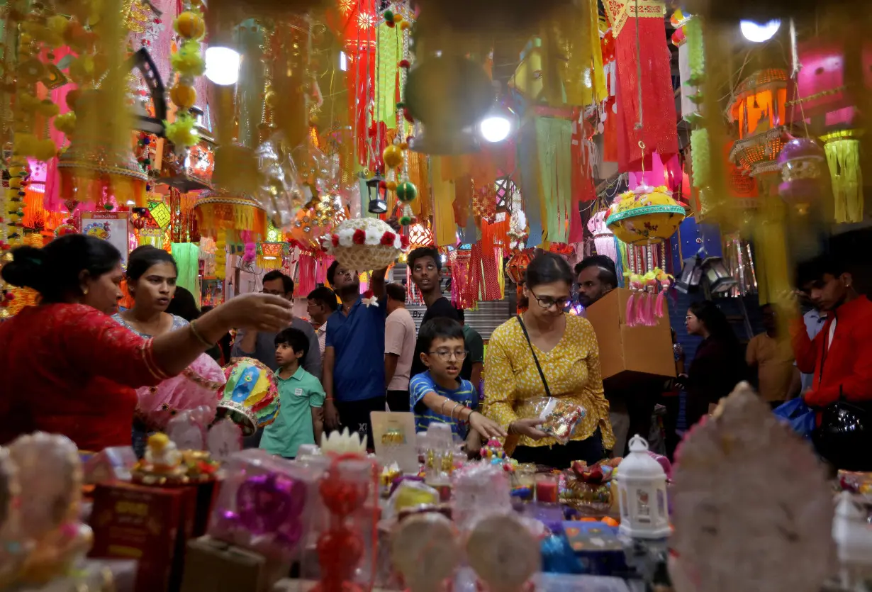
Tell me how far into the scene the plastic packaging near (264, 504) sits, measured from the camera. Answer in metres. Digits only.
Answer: 1.227
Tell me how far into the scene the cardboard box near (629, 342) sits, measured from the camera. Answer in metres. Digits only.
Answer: 2.800
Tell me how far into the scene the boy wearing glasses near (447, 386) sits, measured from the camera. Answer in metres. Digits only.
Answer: 2.443
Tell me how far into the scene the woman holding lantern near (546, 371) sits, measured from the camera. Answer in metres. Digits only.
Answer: 2.369
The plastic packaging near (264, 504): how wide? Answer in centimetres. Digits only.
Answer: 16.9
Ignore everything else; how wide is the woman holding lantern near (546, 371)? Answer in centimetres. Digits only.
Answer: 40.2
